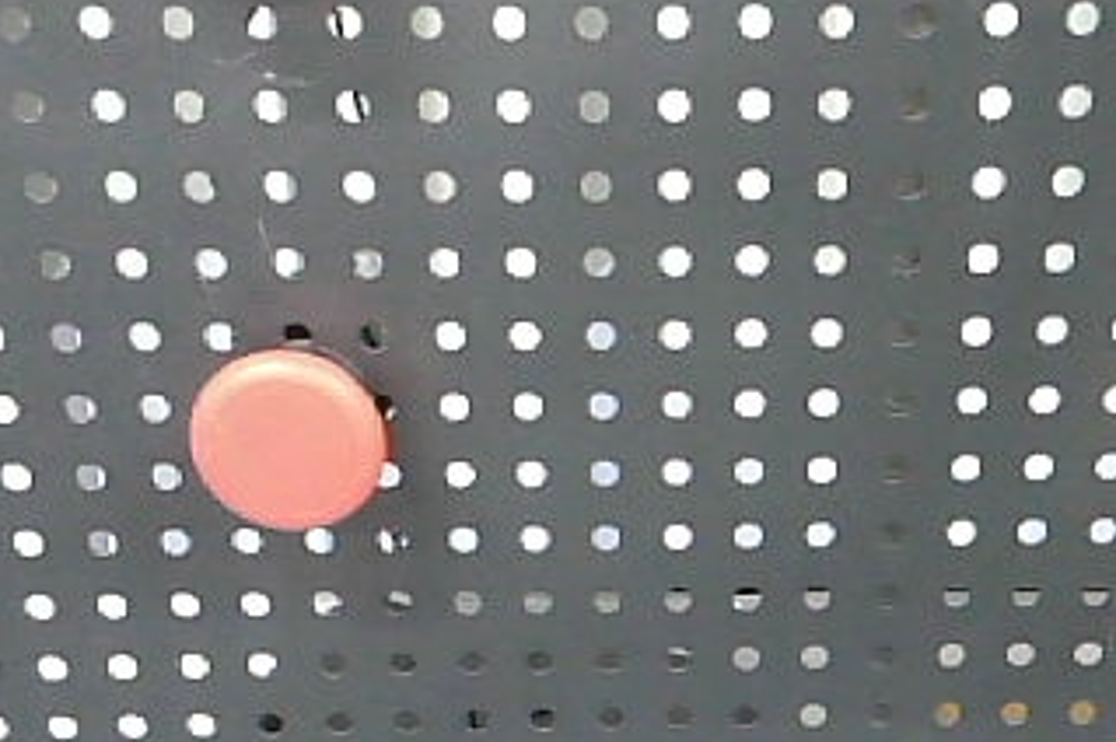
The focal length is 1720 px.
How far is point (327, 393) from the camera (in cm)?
34.1
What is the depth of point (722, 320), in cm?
36.0
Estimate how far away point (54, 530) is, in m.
0.379
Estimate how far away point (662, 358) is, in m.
0.363
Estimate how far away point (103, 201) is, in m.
0.346
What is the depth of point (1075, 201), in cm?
34.9
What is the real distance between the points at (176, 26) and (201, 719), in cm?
15.5
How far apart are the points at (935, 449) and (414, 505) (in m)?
0.114
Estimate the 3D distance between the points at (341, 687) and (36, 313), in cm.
10.5
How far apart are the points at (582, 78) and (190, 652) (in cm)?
15.7
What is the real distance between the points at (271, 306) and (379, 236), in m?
0.027
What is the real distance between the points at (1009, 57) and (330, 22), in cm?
13.2
